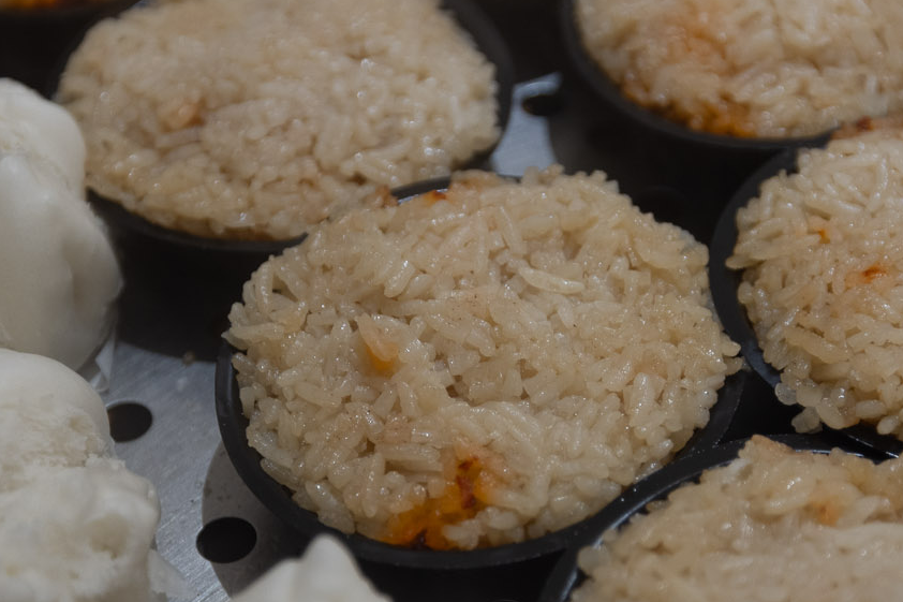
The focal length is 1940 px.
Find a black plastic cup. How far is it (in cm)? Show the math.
Pixel: (424, 564)
Edge pixels: (256, 498), (718, 441)
Span in pixels = sqrt((718 - 256)^2 + (498 - 441)^2) = 466 px
Real span: about 6.7 cm
Depth = focal length * real span / span in pixels = 1940 * 6.7 / 466 = 27.9 cm
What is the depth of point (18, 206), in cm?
28.7
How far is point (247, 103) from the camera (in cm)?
33.4
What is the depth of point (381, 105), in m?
0.335
